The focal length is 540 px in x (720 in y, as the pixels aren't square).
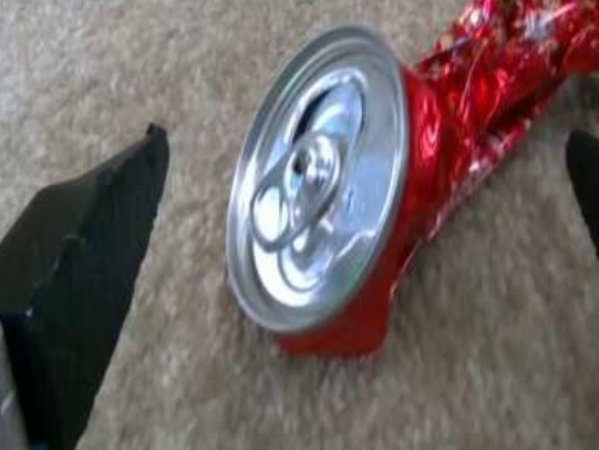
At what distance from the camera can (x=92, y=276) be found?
0.313 feet

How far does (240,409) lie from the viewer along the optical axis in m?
0.127

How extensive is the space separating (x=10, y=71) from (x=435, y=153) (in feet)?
0.645

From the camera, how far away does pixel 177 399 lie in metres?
0.132

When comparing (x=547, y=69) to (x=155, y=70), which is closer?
(x=547, y=69)

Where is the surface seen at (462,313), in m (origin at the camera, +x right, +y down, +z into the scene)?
(0.038, 0.015, 0.124)

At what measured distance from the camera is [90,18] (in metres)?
0.236

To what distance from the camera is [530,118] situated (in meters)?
0.132

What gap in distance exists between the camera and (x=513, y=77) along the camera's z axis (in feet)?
0.404

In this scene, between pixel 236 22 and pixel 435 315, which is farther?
pixel 236 22

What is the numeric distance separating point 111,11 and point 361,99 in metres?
0.161

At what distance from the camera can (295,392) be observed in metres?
0.125

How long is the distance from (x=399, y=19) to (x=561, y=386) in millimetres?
108

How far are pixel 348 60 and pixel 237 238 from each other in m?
0.040

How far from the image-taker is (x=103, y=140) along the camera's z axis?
0.189 m

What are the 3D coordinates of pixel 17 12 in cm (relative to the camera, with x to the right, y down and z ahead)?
(-13.5, -7.6, 25.7)

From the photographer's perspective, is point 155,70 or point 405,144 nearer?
point 405,144

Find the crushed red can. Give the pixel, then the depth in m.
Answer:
[455,81], 0.125 m
